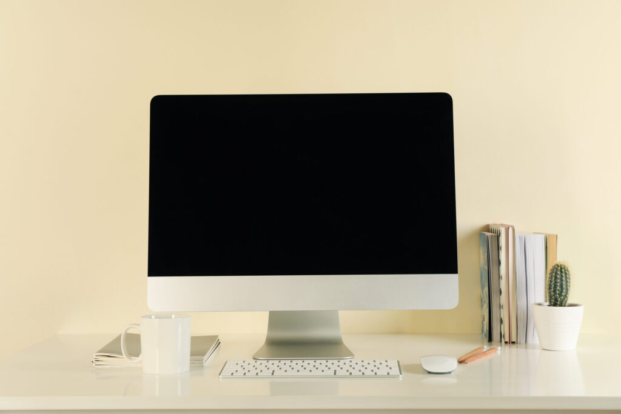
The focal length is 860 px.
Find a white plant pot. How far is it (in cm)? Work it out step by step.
Location: (558, 325)
Opposite edges: (533, 310), (577, 337)
Apparent span = √((577 − 533)² + (337 − 310)²) = 52 px
True span ≈ 9.9 cm
Depth = focal length × true span / apparent span = 860 × 9.9 / 52 = 163.7 cm
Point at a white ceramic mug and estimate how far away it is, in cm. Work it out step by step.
Location: (161, 343)
Opposite edges: (120, 342), (189, 343)
Apparent span = √((189 − 120)² + (343 − 342)²) = 69 px
True span ≈ 11.7 cm
Depth = focal length × true span / apparent span = 860 × 11.7 / 69 = 145.8 cm
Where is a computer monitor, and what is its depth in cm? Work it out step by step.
Location: (302, 210)
Opposite edges: (150, 210), (453, 207)
Apparent span = √((453 − 150)² + (210 − 207)²) = 303 px
True span ≈ 56.1 cm
Depth = focal length × true span / apparent span = 860 × 56.1 / 303 = 159.2 cm
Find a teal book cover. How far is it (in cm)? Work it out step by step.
Location: (485, 287)
Opposite edges: (483, 233), (486, 339)
Apparent span = √((486 − 483)² + (339 − 233)²) = 106 px
True span ≈ 21.7 cm
Depth = focal length × true span / apparent span = 860 × 21.7 / 106 = 176.1 cm
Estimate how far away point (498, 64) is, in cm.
186.5
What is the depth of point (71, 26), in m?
1.885
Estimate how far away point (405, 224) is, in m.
1.592
